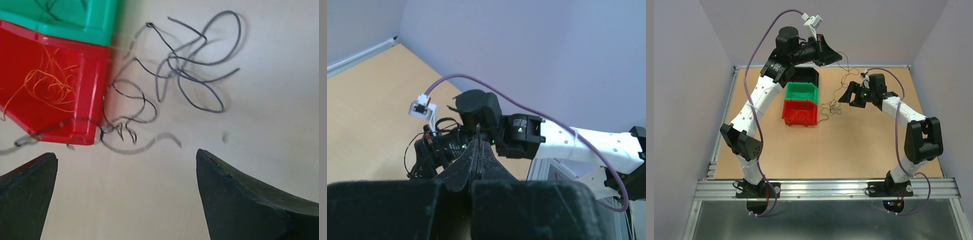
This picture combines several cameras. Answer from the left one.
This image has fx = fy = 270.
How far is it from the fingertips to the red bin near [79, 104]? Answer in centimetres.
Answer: 17.0 cm
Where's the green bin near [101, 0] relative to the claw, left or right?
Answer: left
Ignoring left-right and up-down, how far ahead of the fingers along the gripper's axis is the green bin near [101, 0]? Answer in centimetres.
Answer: 18.2 cm
